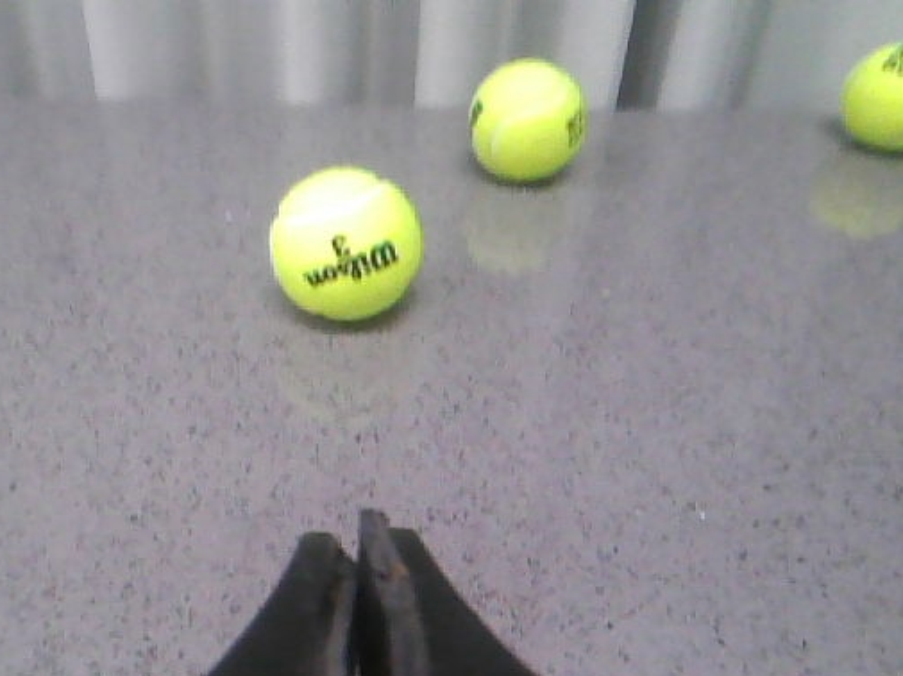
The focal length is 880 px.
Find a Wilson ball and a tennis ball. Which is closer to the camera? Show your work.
Wilson ball: pixel (882, 93), depth ≈ 51.8 cm
Tennis ball: pixel (346, 236), depth ≈ 35.4 cm
Comparison: 35.4 < 51.8
Closer: tennis ball
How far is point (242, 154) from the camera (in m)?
0.54
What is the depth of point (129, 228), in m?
0.46
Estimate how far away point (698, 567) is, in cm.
28.7
